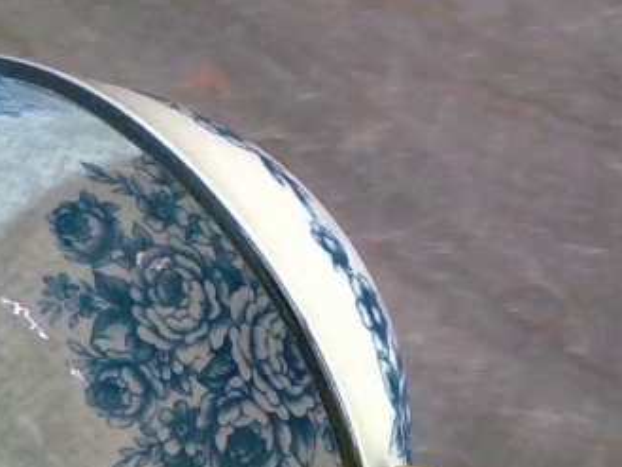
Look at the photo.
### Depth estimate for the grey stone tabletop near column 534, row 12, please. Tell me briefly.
15.0 in or so.

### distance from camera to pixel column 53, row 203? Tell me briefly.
About 5.9 in from the camera.

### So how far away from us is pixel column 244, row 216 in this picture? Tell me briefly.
Around 3.5 in.

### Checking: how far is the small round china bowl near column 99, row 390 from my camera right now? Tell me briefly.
Approximately 6.4 in.

